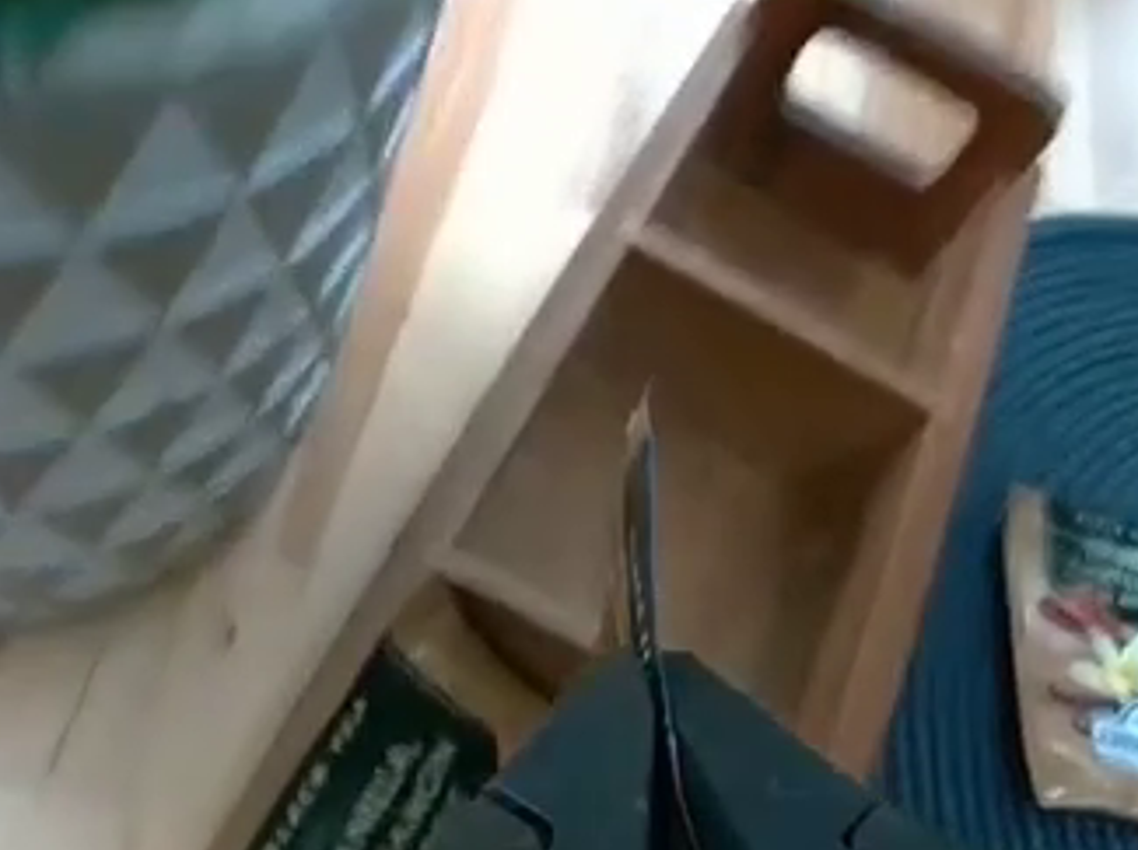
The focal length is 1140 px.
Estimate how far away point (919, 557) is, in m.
0.19
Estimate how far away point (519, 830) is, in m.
0.07
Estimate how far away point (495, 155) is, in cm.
27.4
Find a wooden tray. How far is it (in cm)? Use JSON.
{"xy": [870, 302], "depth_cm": 27.8}
